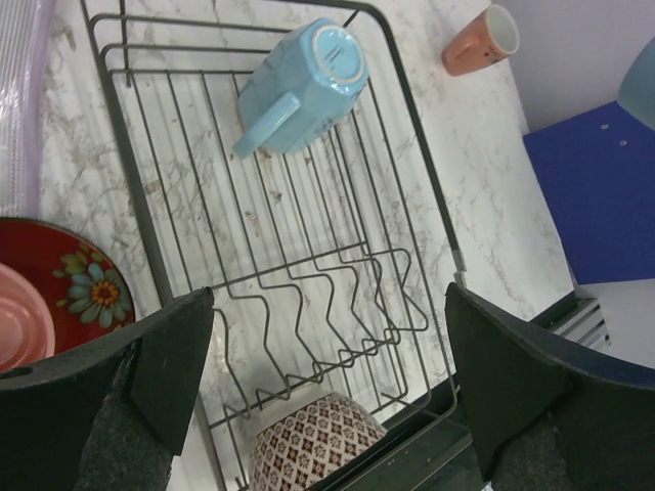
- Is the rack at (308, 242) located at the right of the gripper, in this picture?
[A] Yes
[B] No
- B
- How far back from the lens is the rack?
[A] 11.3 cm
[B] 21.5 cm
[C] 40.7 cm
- C
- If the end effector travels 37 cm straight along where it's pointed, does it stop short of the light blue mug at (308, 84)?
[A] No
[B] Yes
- A
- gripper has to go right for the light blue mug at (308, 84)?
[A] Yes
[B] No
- B
